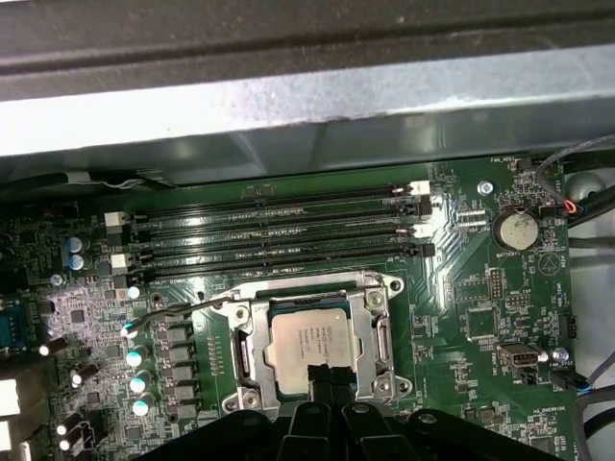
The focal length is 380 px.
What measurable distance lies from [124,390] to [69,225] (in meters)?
0.092

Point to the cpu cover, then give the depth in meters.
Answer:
[372, 332], 0.196 meters

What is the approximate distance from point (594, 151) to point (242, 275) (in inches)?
8.32

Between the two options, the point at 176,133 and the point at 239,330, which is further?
the point at 239,330

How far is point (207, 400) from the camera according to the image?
0.668ft

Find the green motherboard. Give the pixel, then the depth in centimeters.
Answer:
(480, 318), 20.4 centimeters

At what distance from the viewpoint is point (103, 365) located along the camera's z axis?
0.201 meters

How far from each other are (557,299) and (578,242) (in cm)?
4.0

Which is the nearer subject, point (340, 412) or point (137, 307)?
point (340, 412)

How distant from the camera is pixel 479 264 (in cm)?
20.2

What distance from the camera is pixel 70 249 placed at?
0.191 m

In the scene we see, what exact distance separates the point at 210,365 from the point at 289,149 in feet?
0.431

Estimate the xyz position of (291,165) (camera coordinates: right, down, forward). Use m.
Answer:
(-0.007, -0.031, 0.167)

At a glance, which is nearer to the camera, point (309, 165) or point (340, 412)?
point (340, 412)

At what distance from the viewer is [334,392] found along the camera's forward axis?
0.133 meters

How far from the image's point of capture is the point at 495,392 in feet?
0.678

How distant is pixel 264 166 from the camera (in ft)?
0.559

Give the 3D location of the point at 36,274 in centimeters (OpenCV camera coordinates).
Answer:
(-14.2, 2.0, 19.8)

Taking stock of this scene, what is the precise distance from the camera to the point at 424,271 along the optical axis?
0.202 m
